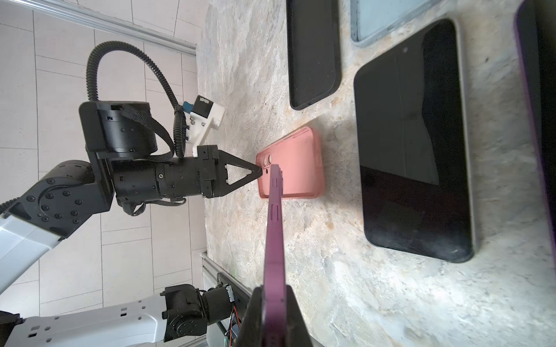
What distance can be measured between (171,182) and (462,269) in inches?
12.23

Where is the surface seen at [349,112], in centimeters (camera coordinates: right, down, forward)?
(8.1, -6.9, 19.2)

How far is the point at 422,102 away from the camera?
135 millimetres

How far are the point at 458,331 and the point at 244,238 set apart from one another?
33.7 cm

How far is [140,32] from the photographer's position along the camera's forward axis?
2.165 ft

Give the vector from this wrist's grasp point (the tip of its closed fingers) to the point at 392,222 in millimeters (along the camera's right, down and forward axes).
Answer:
(101, -24, 61)

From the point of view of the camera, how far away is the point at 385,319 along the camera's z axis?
0.169m

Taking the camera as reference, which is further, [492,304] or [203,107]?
[203,107]

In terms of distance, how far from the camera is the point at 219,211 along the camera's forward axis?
54.8cm

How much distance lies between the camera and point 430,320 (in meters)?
0.142

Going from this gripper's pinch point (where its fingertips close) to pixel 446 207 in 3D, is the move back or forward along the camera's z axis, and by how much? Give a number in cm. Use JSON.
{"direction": "forward", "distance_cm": 3.2}

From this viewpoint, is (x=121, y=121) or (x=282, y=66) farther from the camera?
(x=282, y=66)

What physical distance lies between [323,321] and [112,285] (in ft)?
2.206

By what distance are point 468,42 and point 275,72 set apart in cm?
22.4

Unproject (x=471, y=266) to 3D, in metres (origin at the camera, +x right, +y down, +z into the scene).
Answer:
(0.129, 0.047, 0.123)

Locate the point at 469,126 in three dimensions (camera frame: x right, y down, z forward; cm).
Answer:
(12.6, -3.6, 12.1)

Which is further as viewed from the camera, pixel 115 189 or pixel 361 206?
pixel 115 189

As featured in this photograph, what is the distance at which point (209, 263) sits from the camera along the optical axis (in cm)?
65.7

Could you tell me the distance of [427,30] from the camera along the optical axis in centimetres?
13.2

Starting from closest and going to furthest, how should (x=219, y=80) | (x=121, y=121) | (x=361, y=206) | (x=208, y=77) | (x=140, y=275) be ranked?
(x=361, y=206)
(x=121, y=121)
(x=219, y=80)
(x=208, y=77)
(x=140, y=275)

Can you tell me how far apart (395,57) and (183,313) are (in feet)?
1.529

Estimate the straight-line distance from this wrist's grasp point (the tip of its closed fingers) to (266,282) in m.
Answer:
0.021

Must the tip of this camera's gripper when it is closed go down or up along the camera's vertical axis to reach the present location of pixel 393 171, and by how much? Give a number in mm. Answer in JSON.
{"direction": "up", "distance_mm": 62}

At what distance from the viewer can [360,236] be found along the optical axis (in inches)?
7.34

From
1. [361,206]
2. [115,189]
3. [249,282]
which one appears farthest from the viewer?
[249,282]

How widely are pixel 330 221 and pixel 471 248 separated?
113 millimetres

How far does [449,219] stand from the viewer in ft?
0.410
